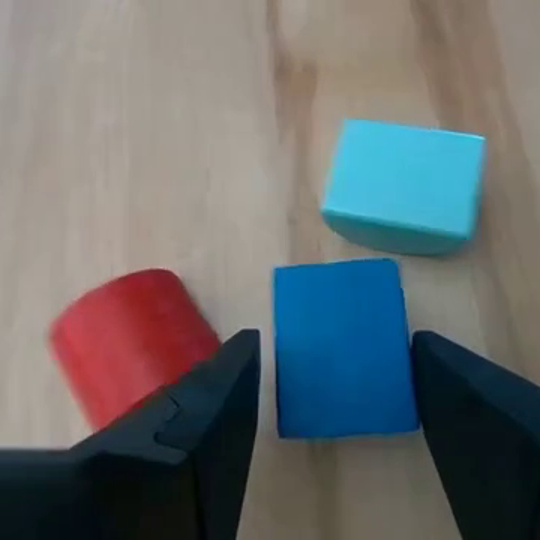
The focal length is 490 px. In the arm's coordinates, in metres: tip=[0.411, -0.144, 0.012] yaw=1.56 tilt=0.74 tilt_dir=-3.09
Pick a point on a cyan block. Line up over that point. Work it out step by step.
Cyan block: at (402, 183)
Where the gripper would land: (335, 360)
Gap right in the picture ~ 0.018 m
Gap up in the picture ~ 0.042 m
Picture right, in the arm's axes = (cos(yaw), sin(yaw)) = (cos(1.56), sin(1.56)) = (0.011, 1.000)
Picture up, in the arm's axes = (-sin(yaw), cos(yaw)) = (-1.000, 0.011)
Move = gap right * picture right + gap up * picture up = 0.018 * (0.011, 1.000) + 0.042 * (-1.000, 0.011) = (-0.042, 0.018) m
New position = tip + move = (0.411, -0.144) + (-0.042, 0.018) = (0.369, -0.126) m
Length of the move = sqrt((-0.042)**2 + 0.018**2) = 0.046 m
Lined up before moving (within 0.02 m)? 0.046 >= 0.02, so no
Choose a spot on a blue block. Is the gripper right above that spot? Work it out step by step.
Blue block: at (342, 348)
Where the gripper would land: (335, 360)
Gap right in the picture ~ 0.002 m
Gap up in the picture ~ 0.002 m
Picture right, in the arm's axes = (cos(yaw), sin(yaw)) = (cos(1.56), sin(1.56)) = (0.011, 1.000)
Picture up, in the arm's axes = (-sin(yaw), cos(yaw)) = (-1.000, 0.011)
Move = gap right * picture right + gap up * picture up = 0.002 * (0.011, 1.000) + 0.002 * (-1.000, 0.011) = (-0.002, 0.002) m
New position = tip + move = (0.411, -0.144) + (-0.002, 0.002) = (0.409, -0.142) m
Length of the move = sqrt((-0.002)**2 + 0.002**2) = 0.003 m
Lined up (within 0.02 m)? 0.003 < 0.02, so yes
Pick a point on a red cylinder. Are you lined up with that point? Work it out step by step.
Red cylinder: at (128, 341)
Where the gripper would land: (335, 360)
Gap right in the picture ~ -0.047 m
Gap up in the picture ~ 0.004 m
Picture right, in the arm's axes = (cos(yaw), sin(yaw)) = (cos(1.56), sin(1.56)) = (0.011, 1.000)
Picture up, in the arm's axes = (-sin(yaw), cos(yaw)) = (-1.000, 0.011)
Move = gap right * picture right + gap up * picture up = -0.047 * (0.011, 1.000) + 0.004 * (-1.000, 0.011) = (-0.005, -0.047) m
New position = tip + move = (0.411, -0.144) + (-0.005, -0.047) = (0.406, -0.191) m
Length of the move = sqrt((-0.005)**2 + (-0.047)**2) = 0.047 m
Lined up (within 0.02 m)? 0.047 >= 0.02, so no
